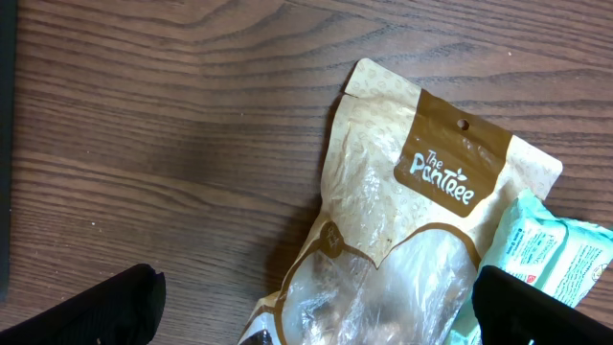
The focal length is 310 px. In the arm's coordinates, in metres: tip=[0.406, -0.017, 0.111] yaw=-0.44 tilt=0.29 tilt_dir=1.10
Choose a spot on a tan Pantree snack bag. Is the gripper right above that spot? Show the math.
Tan Pantree snack bag: at (428, 169)
Spot straight below the gripper: (304, 194)
Offset right in the picture ≈ 0.072 m
Offset up in the picture ≈ 0.023 m
Picture right, in the arm's axes = (cos(yaw), sin(yaw)) = (cos(-0.44), sin(-0.44)) = (0.905, -0.426)
Picture up, in the arm's axes = (-sin(yaw), cos(yaw)) = (0.426, 0.905)
Move = offset right · picture right + offset up · picture up = 0.072 · (0.905, -0.426) + 0.023 · (0.426, 0.905) = (0.075, -0.010) m
New position = tip + move = (0.406, -0.017) + (0.075, -0.010) = (0.481, -0.027) m
Length of the move = √(0.075² + (-0.010)²) = 0.076 m
Lined up (within 0.02 m)? 0.076 ≥ 0.02, so no
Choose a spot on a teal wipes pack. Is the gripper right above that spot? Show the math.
Teal wipes pack: at (552, 250)
Spot straight below the gripper: (304, 194)
Offset right in the picture ≈ 0.145 m
Offset up in the picture ≈ -0.024 m
Picture right, in the arm's axes = (cos(yaw), sin(yaw)) = (cos(-0.44), sin(-0.44)) = (0.905, -0.426)
Picture up, in the arm's axes = (-sin(yaw), cos(yaw)) = (0.426, 0.905)
Move = offset right · picture right + offset up · picture up = 0.145 · (0.905, -0.426) + (-0.024) · (0.426, 0.905) = (0.121, -0.083) m
New position = tip + move = (0.406, -0.017) + (0.121, -0.083) = (0.527, -0.100) m
Length of the move = √(0.121² + (-0.083)²) = 0.147 m
Lined up (within 0.02 m)? 0.147 ≥ 0.02, so no
